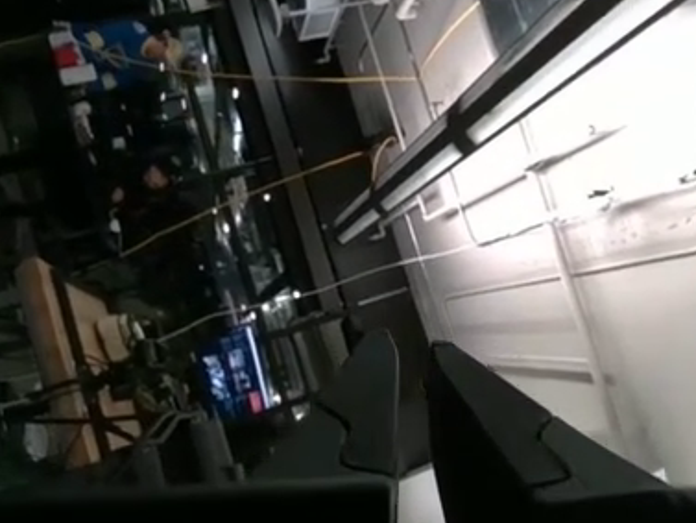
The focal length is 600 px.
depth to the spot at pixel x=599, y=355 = 3.086 m.
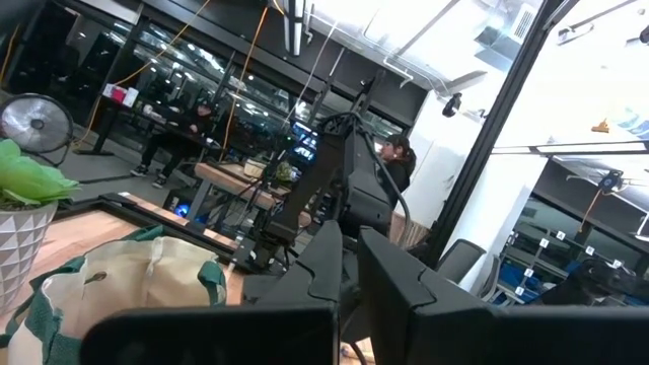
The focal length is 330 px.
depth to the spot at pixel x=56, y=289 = 0.263 m.
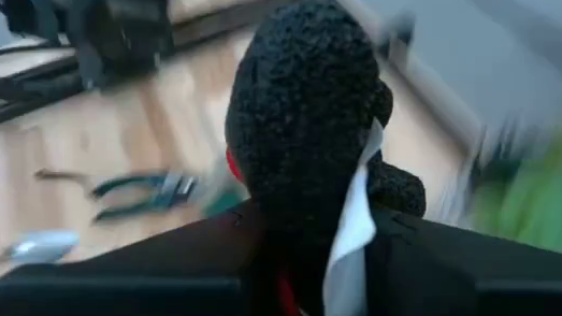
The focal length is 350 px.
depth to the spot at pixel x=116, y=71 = 0.530 m.
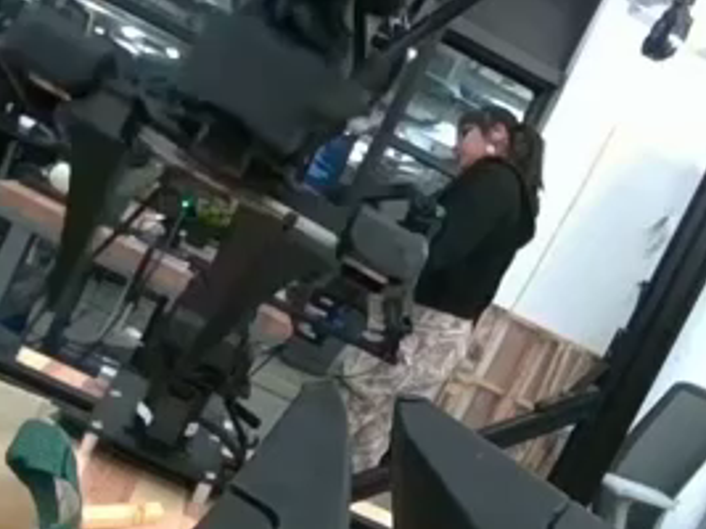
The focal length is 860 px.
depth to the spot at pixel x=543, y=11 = 4.523 m.
